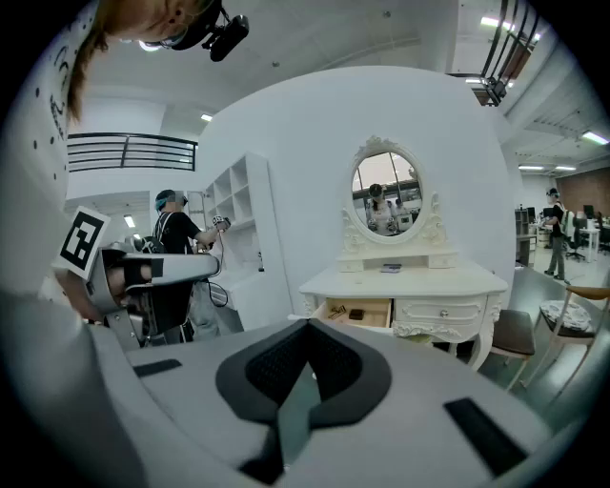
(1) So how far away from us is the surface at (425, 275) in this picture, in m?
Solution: 0.585 meters.
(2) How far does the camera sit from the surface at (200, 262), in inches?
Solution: 5.6 inches.
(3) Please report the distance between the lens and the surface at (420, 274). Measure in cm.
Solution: 62.1 centimeters.
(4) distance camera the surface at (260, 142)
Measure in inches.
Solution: 51.9 inches.
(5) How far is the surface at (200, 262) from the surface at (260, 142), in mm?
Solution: 1685 millimeters.
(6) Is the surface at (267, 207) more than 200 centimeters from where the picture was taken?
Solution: Nope.
